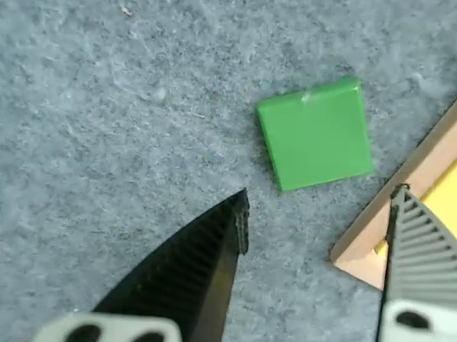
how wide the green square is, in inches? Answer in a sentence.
The width of the green square is 1.4 inches.

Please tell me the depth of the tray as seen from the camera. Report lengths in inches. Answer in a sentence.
Seen from the camera, the tray lies at a depth of 5.6 inches.

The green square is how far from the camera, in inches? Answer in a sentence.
The green square sits 5.5 inches from the camera.

